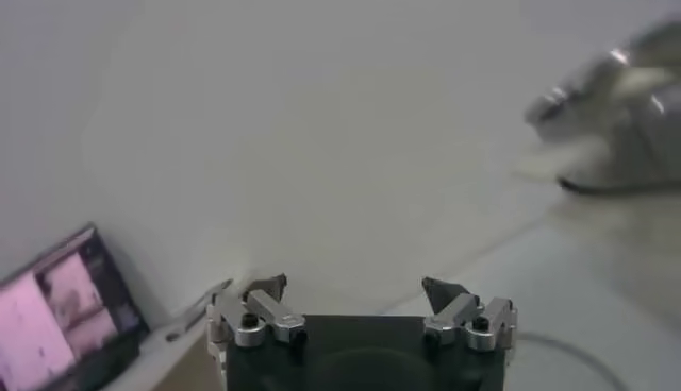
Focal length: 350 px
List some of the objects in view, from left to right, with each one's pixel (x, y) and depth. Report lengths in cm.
black computer monitor: [63, 315]; 72.1 cm
silver metallic appliance: [627, 101]; 22.6 cm

